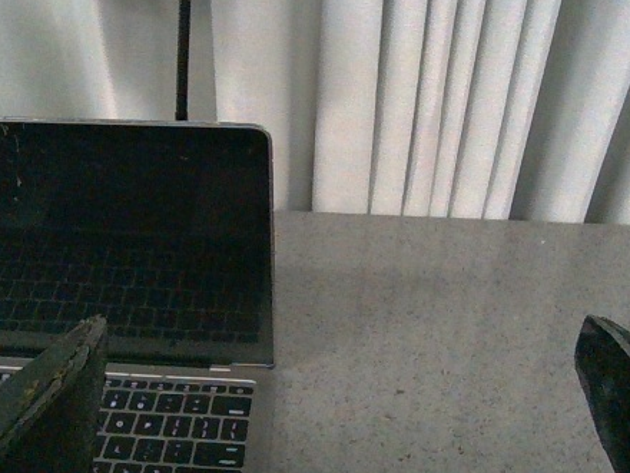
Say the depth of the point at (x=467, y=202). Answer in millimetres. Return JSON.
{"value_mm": 620}

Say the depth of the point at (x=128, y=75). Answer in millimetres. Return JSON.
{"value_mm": 542}

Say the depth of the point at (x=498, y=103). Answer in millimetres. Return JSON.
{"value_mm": 542}

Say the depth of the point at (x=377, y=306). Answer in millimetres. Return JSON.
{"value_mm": 503}

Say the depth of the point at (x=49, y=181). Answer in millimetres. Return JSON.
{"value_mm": 307}

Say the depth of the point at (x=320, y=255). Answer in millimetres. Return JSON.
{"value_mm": 562}

